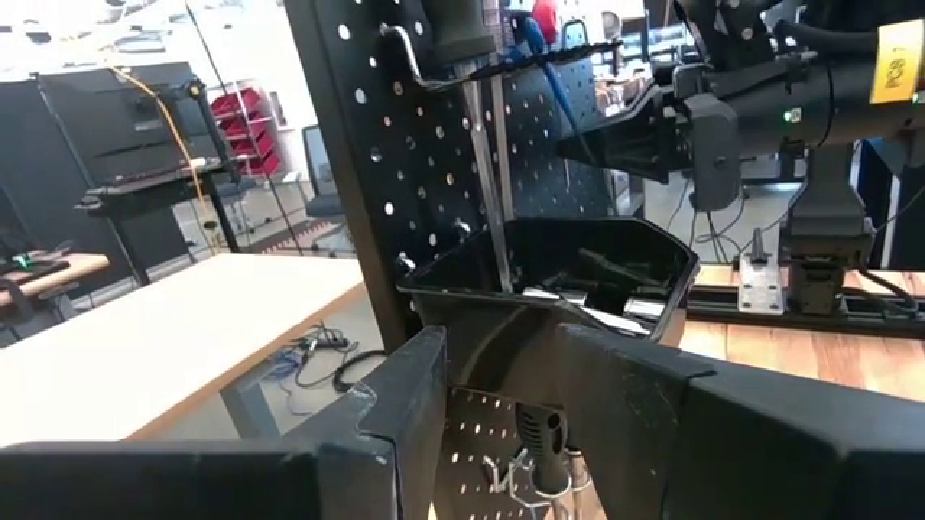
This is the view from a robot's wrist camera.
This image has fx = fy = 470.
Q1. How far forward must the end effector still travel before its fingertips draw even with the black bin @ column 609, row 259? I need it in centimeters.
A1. 14

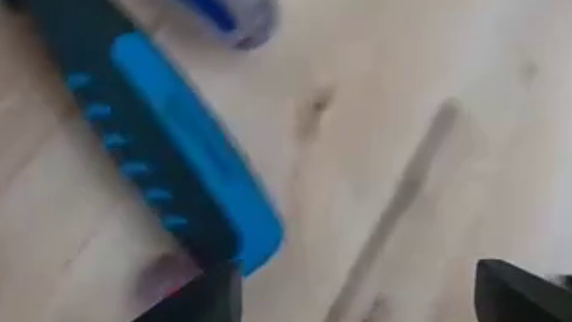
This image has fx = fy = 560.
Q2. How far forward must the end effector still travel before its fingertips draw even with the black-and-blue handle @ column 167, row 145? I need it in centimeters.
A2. 6

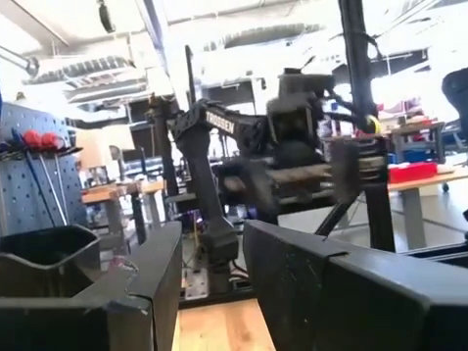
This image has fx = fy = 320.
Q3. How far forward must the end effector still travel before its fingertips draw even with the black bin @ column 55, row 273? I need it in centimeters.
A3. 8

